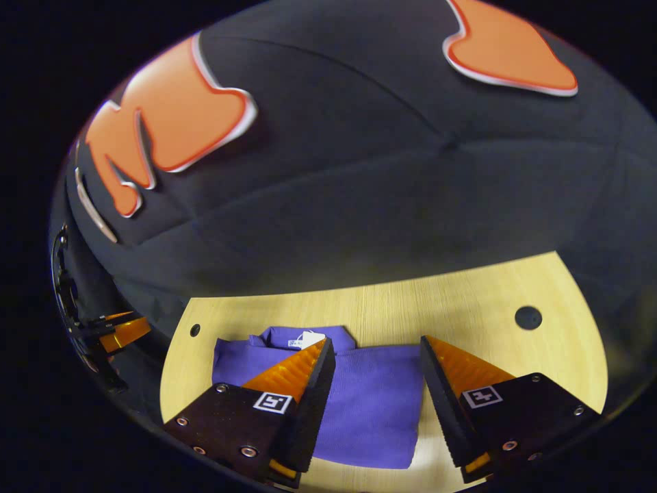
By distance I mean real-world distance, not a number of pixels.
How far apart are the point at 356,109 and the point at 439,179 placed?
0.113 metres

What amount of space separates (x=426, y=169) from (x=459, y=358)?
18.2cm

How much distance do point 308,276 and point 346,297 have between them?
94mm

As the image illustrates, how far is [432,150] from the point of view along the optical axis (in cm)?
16.5

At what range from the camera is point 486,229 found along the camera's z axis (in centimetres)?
24.1

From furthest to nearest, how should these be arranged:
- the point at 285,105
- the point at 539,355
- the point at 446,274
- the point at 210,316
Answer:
1. the point at 210,316
2. the point at 446,274
3. the point at 539,355
4. the point at 285,105

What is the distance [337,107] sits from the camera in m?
0.143

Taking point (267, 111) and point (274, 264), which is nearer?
point (267, 111)

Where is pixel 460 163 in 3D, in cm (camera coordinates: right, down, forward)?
(12.1, -9.2, 16.9)

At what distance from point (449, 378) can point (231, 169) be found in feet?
0.857

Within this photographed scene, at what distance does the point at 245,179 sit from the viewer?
0.215 meters

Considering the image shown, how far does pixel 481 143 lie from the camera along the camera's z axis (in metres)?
0.144

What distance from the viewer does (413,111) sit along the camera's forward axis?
0.136 meters

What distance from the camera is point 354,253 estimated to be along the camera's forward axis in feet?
1.046

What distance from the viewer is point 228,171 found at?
206 millimetres

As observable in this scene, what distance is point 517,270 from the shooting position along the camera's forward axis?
295 mm

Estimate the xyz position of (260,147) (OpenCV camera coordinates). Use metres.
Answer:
(-0.068, -0.104, 0.181)

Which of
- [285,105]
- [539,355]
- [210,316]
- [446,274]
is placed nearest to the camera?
[285,105]

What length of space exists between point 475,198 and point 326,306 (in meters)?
0.346

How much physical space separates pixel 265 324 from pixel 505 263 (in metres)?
0.523

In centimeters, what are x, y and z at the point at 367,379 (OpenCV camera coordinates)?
(4.9, 22.5, 26.9)

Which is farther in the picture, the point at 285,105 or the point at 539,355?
the point at 539,355
